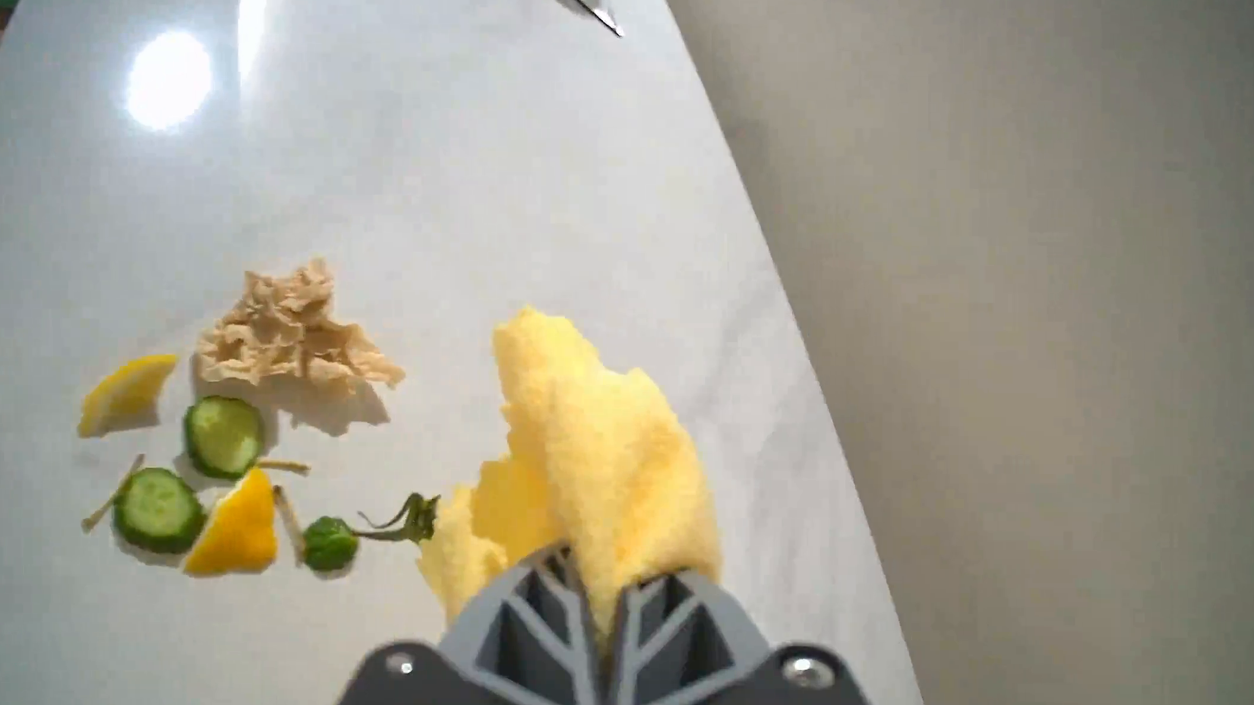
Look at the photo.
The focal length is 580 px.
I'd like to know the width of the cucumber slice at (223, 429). About 0.027 meters across.
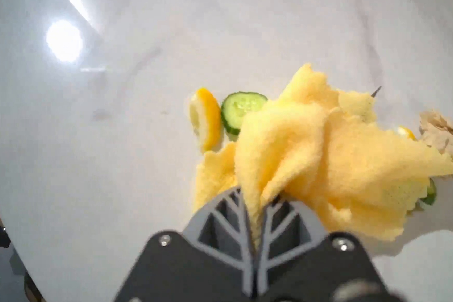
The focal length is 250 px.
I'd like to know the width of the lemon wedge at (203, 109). About 0.016 meters across.
